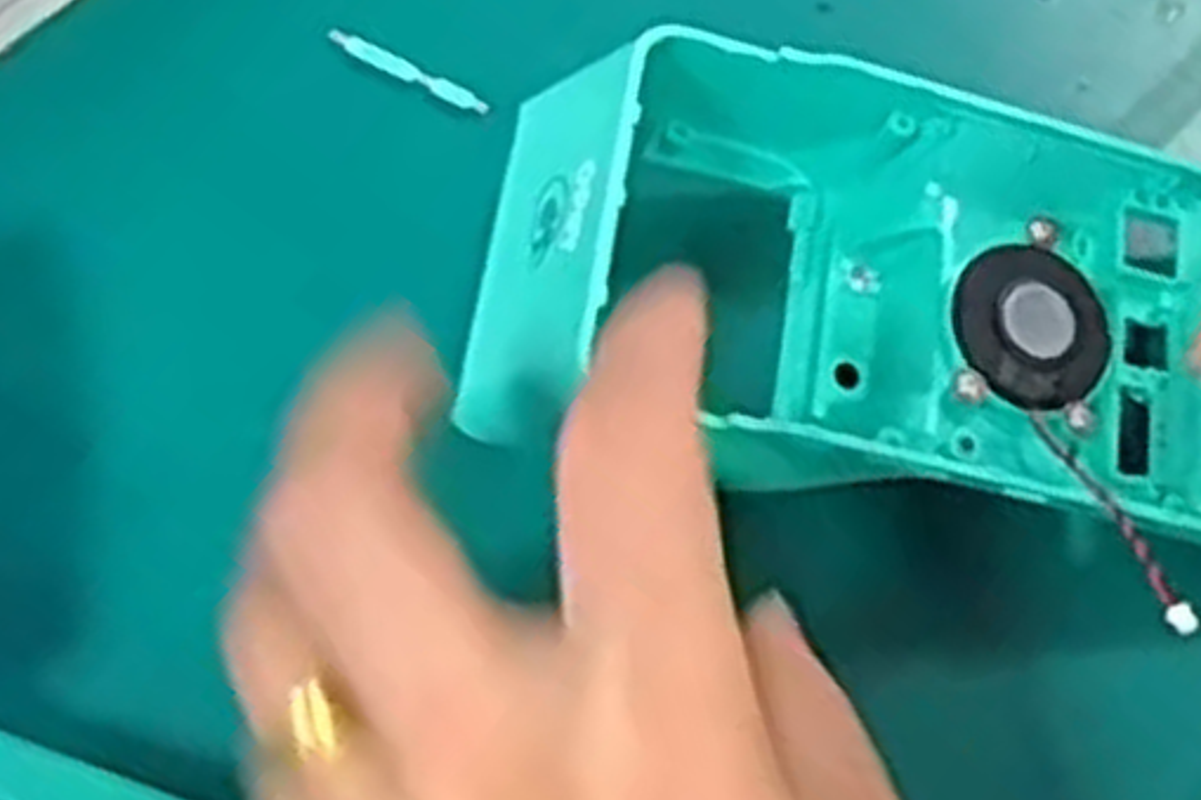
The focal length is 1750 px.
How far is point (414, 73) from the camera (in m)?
0.394
